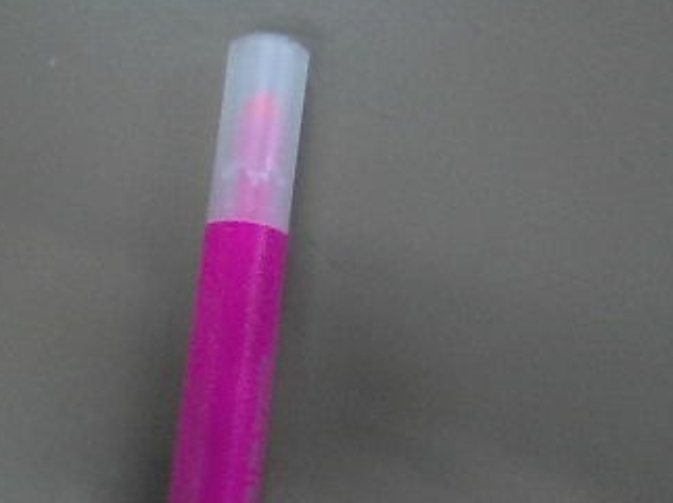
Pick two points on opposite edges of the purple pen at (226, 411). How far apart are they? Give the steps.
Physical size ≈ 1.6 cm
Opposite edges: (182, 406), (269, 417)
Size in pixels = √((269 − 182)² + (417 − 406)²) = 88 px
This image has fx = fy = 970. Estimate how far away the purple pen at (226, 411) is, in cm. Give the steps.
Depth = focal length × physical size / size in pixels = 970 × 1.6 / 88 = 17.6 cm
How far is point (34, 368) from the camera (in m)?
0.18
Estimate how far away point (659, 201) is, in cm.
18.5
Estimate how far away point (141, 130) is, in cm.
18.9
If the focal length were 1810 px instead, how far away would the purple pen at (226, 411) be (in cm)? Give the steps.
Depth = focal length × physical size / size in pixels = 1810 × 1.6 / 88 = 32.9 cm
